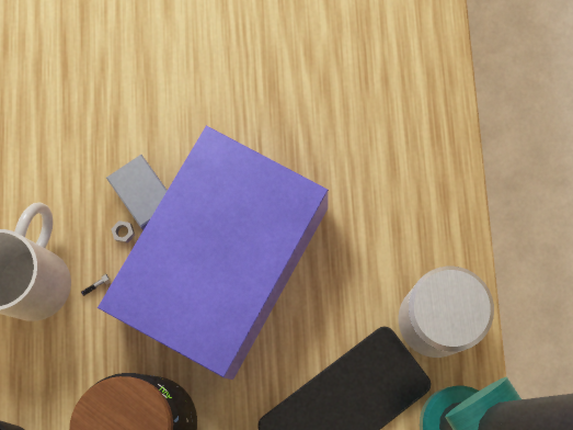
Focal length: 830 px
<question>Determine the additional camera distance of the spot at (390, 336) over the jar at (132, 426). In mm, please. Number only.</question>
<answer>126</answer>
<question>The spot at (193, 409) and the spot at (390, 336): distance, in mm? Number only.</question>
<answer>200</answer>
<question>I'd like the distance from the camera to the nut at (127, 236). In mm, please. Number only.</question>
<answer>834</answer>
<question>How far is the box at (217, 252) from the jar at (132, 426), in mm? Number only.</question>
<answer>169</answer>
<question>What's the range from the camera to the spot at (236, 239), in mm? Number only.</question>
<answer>757</answer>
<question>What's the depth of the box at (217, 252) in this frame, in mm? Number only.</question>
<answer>756</answer>
